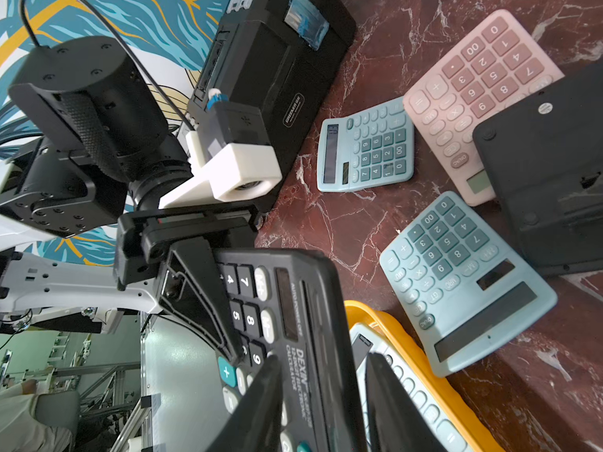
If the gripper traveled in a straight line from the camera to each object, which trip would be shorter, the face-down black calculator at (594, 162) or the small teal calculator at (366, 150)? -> the face-down black calculator
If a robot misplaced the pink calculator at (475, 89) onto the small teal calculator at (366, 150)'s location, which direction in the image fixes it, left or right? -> right
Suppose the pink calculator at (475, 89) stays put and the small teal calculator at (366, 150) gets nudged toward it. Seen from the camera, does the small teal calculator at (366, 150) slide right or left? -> right
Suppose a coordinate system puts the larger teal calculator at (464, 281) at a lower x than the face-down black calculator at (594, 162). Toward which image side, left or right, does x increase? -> right
